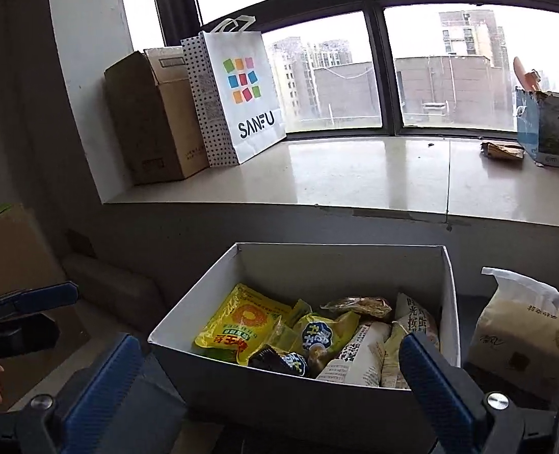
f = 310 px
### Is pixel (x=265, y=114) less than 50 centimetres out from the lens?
no

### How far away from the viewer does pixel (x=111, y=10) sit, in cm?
It's roughly 76.8 centimetres from the lens.

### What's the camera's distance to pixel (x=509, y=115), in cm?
Approximately 70.1 centimetres.

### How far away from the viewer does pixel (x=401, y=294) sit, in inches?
It's roughly 14.4 inches from the lens.

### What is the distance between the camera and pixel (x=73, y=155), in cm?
Pixel (x=73, y=155) sits about 83.3 centimetres away.

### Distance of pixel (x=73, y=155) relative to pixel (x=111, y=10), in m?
~0.528 metres

